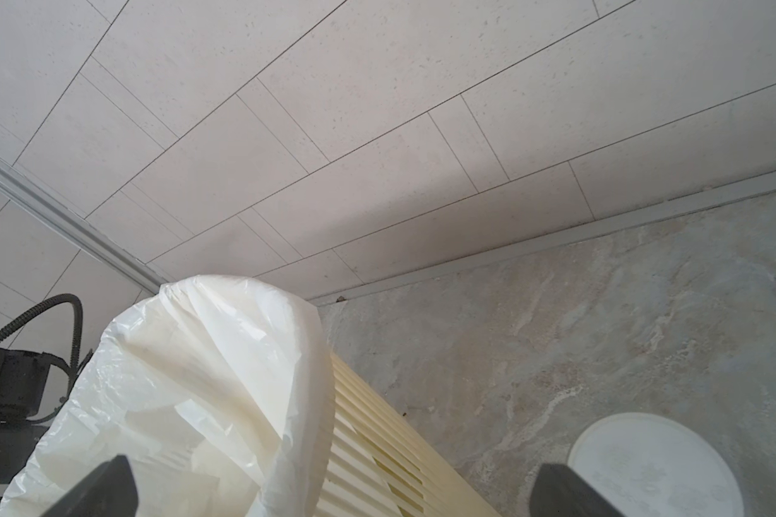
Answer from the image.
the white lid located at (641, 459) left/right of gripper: right
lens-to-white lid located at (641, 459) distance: 192 mm
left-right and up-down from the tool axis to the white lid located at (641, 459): right by 140 mm, then down by 81 mm
